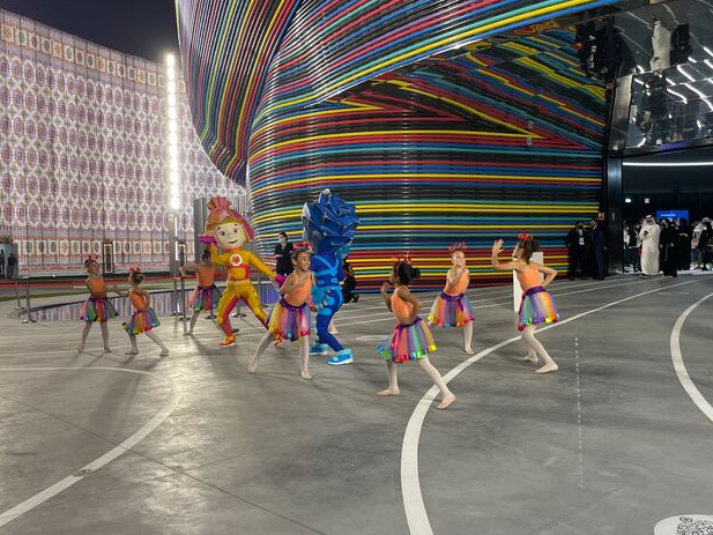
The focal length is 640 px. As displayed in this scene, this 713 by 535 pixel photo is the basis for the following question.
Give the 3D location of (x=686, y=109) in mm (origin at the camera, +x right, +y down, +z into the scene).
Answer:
(11004, -5266, 20896)

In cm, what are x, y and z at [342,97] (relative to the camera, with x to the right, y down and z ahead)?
(-35, -443, 1677)

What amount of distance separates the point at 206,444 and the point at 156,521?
1474 millimetres

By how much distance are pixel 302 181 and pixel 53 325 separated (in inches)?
331

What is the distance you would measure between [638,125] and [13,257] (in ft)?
87.5

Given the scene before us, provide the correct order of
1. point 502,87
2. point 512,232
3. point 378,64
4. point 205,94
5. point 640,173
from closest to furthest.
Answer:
point 378,64 < point 502,87 < point 512,232 < point 205,94 < point 640,173

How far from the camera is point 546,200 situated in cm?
2150

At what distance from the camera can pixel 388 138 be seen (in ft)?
62.6

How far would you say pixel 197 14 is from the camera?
2484 centimetres

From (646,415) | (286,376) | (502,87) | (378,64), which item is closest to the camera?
(646,415)

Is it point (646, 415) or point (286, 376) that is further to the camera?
point (286, 376)

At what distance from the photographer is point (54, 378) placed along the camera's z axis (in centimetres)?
804

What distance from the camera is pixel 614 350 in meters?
8.64

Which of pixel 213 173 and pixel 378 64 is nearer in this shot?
pixel 378 64

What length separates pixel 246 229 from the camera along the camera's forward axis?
452 inches

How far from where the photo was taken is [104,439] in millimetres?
5219

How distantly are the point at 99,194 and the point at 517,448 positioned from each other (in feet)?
109

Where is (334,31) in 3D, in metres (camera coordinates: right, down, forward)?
(-0.51, -5.63, 15.41)

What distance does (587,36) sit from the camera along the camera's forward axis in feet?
46.1

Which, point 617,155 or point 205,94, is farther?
point 205,94

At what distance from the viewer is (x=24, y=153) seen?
101 ft

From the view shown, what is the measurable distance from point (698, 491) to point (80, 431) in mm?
4715

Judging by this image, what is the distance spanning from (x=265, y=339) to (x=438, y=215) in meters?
12.2
